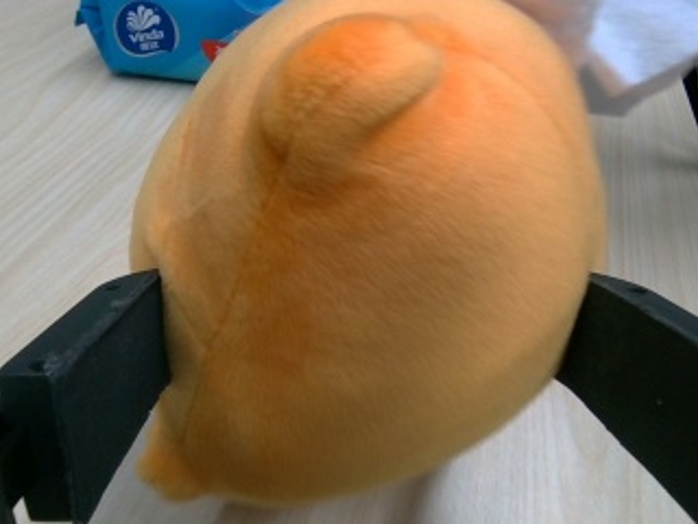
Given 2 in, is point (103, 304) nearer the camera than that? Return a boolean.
false
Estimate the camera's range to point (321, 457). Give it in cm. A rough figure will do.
7 cm
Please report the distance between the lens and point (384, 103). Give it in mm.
63 mm
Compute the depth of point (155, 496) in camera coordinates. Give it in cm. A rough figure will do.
13 cm
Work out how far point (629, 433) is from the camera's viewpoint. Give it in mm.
77 mm
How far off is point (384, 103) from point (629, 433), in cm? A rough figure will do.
6 cm
